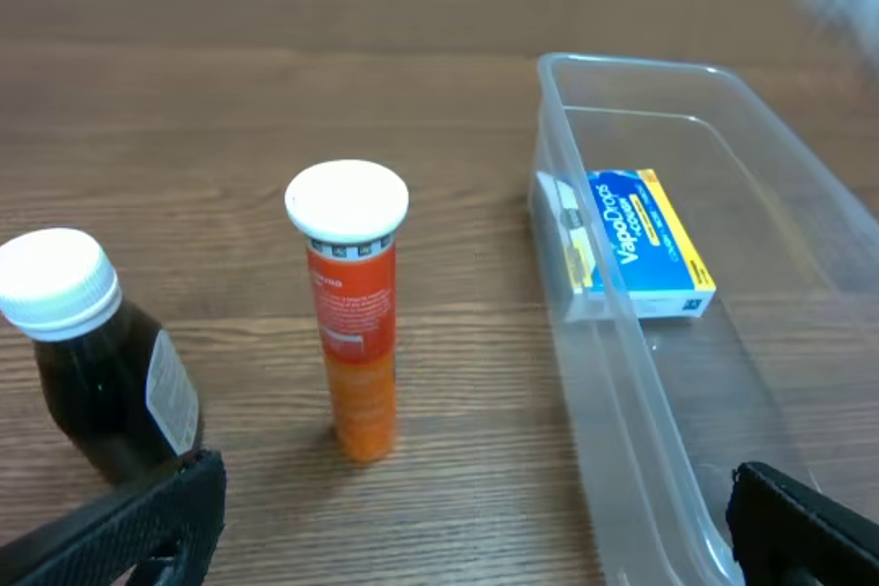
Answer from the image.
camera depth of the white cap at (48,274) - 149 mm
lateral correction for the white cap at (48,274) - left
wrist cam up-down from the gripper axis to the white cap at (48,274) - 12 mm up
